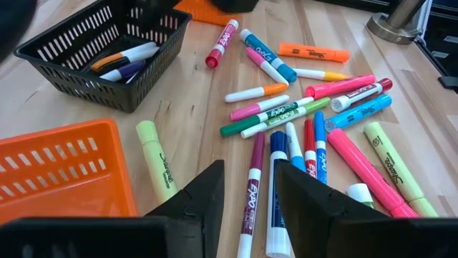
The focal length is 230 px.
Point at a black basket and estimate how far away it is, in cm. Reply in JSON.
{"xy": [99, 31], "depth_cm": 28.6}
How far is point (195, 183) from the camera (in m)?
0.079
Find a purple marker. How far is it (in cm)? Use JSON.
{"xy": [245, 243], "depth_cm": 17.8}
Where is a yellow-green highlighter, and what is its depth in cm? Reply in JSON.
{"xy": [403, 178], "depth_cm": 23.3}
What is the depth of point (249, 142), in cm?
24.8
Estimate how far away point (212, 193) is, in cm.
7.1
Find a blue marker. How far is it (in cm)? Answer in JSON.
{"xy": [248, 38], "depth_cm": 35.5}
